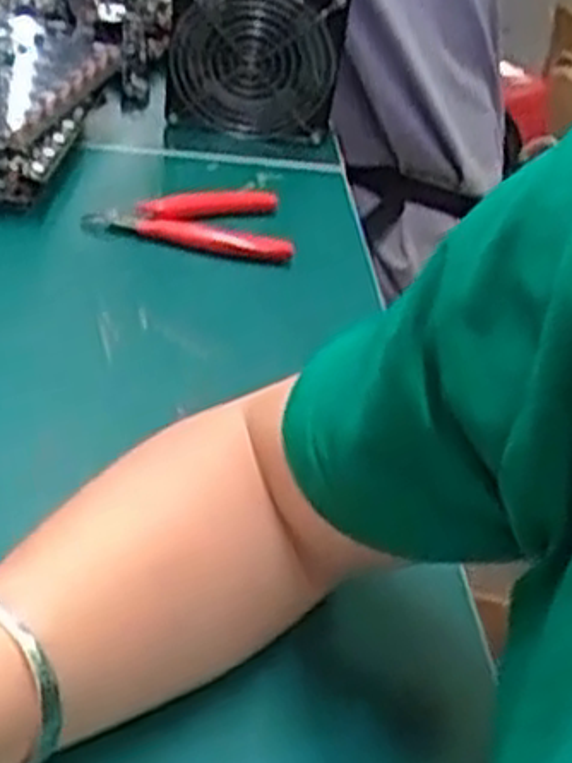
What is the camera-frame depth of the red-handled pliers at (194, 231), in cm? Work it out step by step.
Edges: (85, 219), (293, 246)
True size across the view ~ 12.8 cm
Size in pixels = sqrt((293 - 85)**2 + (246 - 219)**2) = 210 px
Focal length ~ 1180 px
Distance from the camera = focal length * true size / size in pixels = 1180 * 12.8 / 210 = 71.9 cm
